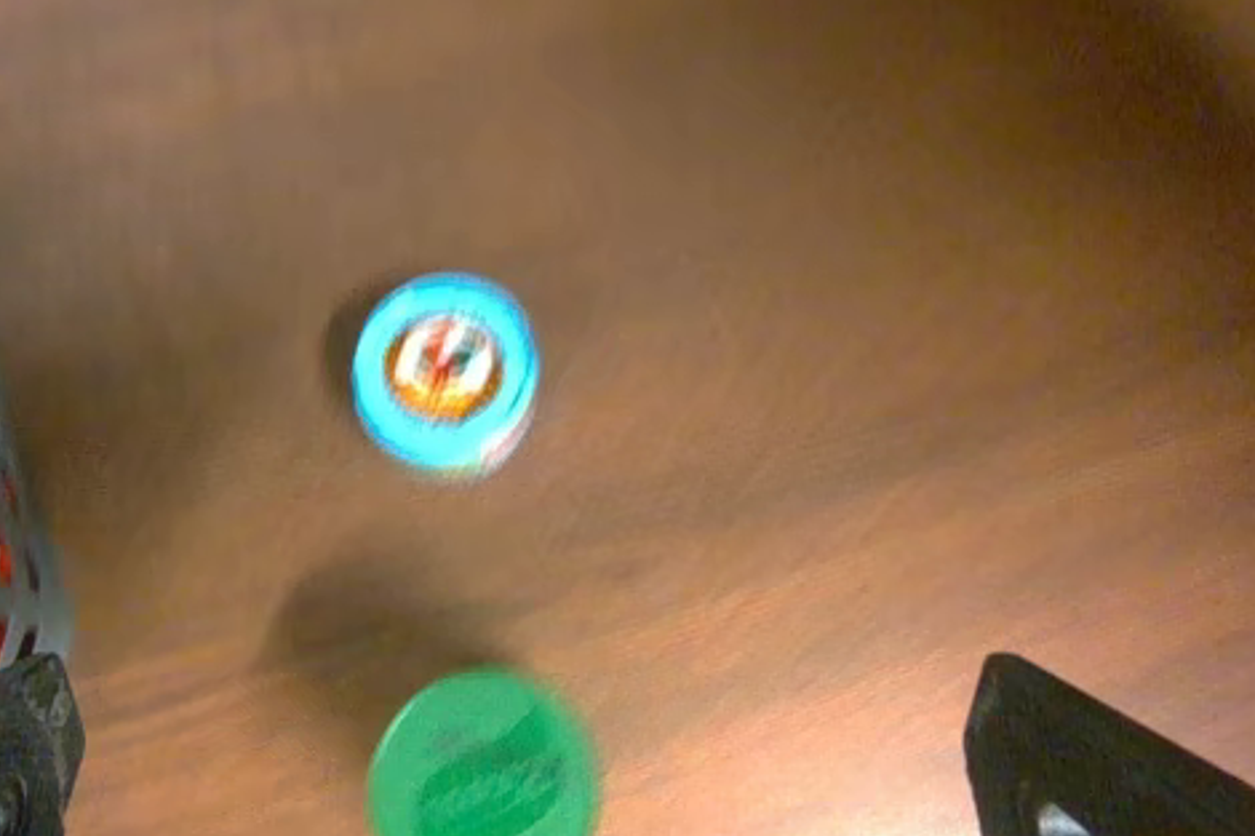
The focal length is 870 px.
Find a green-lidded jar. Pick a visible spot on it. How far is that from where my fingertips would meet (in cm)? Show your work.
Where the fingertips would meet: pixel (524, 700), depth ≈ 9.5 cm
Green-lidded jar: pixel (484, 775), depth ≈ 24.5 cm
Ahead = object depth − fingertip depth = 24.5 − 9.5 = 15.0 cm
Right of the fingertips ≈ -1.2 cm
Down from the fingertips ≈ 7.7 cm
Distance = √(ahead² + right² + down²) = √(15.0² + (-1.2)² + 7.7²) = 16.9 cm
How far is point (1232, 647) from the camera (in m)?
0.339
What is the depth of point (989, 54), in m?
0.441
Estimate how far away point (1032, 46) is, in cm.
44.3
